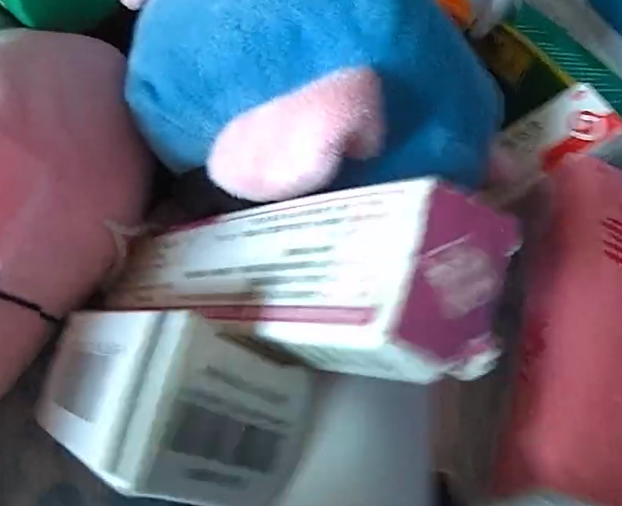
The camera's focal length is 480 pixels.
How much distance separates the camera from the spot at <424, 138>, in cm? 10.9 centimetres
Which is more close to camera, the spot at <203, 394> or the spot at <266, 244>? the spot at <203, 394>
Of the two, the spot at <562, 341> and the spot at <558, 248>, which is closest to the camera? the spot at <562, 341>
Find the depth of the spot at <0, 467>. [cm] 12.3 centimetres
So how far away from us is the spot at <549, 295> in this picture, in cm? 13.5 centimetres
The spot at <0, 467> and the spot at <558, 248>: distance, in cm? 19.9 centimetres
